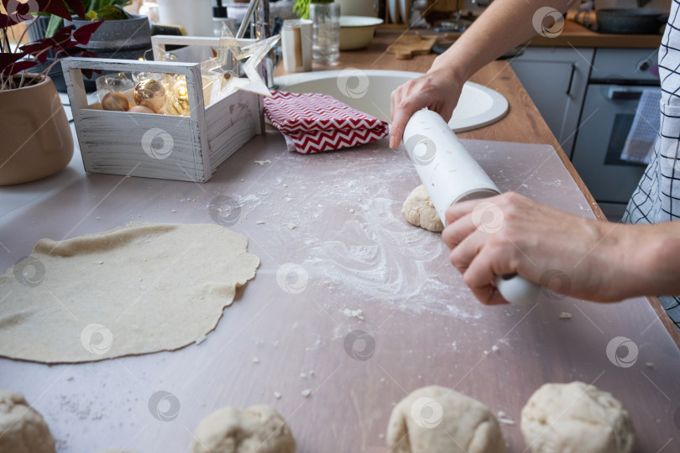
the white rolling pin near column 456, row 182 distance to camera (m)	0.763
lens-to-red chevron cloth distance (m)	1.120
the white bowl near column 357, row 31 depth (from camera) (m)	1.821
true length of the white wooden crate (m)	0.289
